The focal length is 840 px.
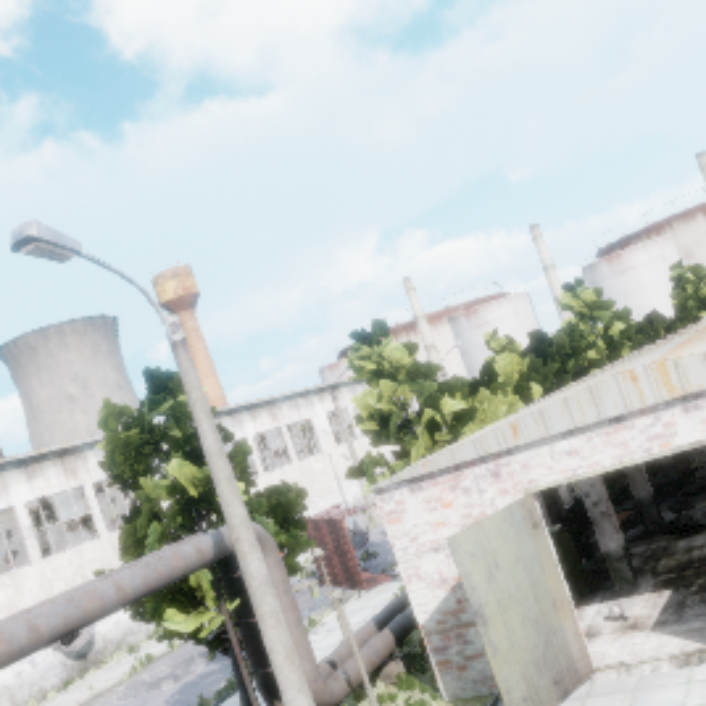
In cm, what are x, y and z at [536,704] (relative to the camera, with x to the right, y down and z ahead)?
(345, 670, 1567)

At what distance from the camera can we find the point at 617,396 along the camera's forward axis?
16.2 metres

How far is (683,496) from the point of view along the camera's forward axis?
30.3 meters

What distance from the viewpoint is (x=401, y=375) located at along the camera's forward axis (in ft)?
104

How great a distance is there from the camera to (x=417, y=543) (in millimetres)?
18623

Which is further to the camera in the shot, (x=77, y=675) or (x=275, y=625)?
(x=77, y=675)

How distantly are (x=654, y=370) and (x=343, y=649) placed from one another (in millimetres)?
10669

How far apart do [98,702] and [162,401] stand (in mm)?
16828

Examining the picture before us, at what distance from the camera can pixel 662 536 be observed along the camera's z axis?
25987 mm

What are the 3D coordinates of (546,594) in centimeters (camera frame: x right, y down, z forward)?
(389, 491, 1675)

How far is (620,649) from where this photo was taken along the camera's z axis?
17812mm

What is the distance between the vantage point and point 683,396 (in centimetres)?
1594

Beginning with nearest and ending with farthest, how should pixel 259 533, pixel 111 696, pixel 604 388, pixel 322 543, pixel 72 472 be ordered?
1. pixel 604 388
2. pixel 259 533
3. pixel 111 696
4. pixel 322 543
5. pixel 72 472

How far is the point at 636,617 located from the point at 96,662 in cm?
2616

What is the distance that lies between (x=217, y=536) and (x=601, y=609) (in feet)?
33.5

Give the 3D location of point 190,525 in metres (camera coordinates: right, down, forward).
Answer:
(-3.71, 4.03, 19.21)

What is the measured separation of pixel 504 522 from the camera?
652 inches

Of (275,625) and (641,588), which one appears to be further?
(641,588)

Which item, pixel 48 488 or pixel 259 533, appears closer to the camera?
pixel 259 533

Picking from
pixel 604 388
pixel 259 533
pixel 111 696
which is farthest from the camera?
pixel 111 696

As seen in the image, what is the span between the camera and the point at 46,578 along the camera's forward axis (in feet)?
119

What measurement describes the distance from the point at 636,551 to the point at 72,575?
24.7 metres

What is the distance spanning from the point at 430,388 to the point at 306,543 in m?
13.2
